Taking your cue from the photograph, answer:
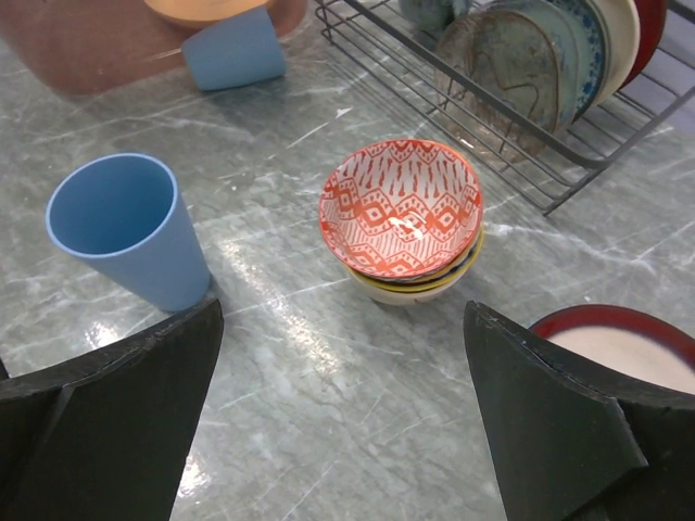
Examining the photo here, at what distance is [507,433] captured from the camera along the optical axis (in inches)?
4.20

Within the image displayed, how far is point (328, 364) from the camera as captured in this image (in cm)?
36.6

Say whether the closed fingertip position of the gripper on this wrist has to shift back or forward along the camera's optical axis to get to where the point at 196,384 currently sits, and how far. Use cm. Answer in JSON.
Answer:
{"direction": "back", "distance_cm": 2.3}

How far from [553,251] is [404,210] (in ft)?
0.567

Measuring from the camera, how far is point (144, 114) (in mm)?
505

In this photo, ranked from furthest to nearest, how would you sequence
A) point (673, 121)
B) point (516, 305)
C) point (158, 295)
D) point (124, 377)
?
point (673, 121), point (516, 305), point (158, 295), point (124, 377)

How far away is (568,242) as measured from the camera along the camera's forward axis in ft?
1.406

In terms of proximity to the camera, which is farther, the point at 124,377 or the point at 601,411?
the point at 124,377

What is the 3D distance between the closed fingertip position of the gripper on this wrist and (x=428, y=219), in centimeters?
21.5

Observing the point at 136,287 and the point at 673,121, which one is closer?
the point at 136,287

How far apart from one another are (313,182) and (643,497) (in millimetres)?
424

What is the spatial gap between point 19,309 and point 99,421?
0.402 meters

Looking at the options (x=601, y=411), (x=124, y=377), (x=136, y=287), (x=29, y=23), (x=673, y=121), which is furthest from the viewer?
(x=673, y=121)

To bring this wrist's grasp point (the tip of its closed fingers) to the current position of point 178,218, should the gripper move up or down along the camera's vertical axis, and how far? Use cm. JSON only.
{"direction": "up", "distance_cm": 4.6}

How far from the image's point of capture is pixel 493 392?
4.62 inches

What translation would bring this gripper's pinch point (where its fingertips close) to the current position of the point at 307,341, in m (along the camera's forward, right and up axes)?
(0.227, -0.037, -0.055)

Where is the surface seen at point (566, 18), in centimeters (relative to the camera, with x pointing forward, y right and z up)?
(39.5, 19.7, 22.4)

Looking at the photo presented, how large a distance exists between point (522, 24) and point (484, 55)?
0.152 feet

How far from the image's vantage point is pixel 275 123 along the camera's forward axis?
0.501 meters

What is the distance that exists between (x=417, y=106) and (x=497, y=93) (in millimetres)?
105

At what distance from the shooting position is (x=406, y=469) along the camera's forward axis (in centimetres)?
32.8

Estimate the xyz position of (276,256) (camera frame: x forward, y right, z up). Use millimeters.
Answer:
(416, -77, 2)

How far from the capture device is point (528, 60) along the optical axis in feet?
1.312

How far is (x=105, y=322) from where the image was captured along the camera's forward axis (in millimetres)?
381

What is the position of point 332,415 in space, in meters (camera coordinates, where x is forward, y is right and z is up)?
(0.346, -0.018, -0.127)

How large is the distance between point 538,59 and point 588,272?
0.207 metres

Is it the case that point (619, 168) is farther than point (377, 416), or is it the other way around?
point (619, 168)
